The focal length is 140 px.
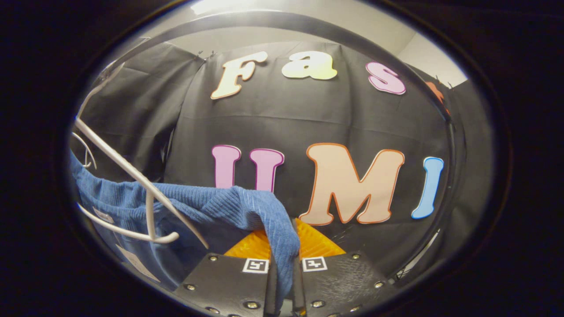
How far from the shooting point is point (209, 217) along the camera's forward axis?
4.84 inches

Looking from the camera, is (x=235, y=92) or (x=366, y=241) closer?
(x=366, y=241)

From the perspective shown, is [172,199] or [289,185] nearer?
[172,199]

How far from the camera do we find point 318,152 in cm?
43.3

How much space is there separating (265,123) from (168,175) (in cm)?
60.8

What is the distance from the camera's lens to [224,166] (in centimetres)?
52.0

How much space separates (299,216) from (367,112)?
1.594 ft

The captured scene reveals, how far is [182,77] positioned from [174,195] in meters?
0.921

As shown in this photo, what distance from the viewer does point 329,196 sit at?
0.427 m

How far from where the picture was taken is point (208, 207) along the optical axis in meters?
0.114

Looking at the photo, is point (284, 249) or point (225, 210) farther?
point (225, 210)

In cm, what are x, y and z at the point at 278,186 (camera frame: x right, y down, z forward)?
(-1.4, 9.2, 47.0)

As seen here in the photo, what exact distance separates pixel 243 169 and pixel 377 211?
0.529 meters

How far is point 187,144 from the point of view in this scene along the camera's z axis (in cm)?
57.4

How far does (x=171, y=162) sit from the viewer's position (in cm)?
58.0

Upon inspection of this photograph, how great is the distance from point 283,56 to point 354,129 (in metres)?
0.556

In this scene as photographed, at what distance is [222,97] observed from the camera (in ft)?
1.844

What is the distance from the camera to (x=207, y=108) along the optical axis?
574 millimetres

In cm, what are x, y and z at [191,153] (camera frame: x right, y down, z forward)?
(-43.3, -4.4, 56.3)

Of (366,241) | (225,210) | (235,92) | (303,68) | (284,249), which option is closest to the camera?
(284,249)

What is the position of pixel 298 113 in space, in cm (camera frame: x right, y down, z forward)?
(5.7, -19.7, 47.2)

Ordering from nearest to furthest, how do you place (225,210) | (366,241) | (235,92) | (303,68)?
1. (225,210)
2. (366,241)
3. (303,68)
4. (235,92)
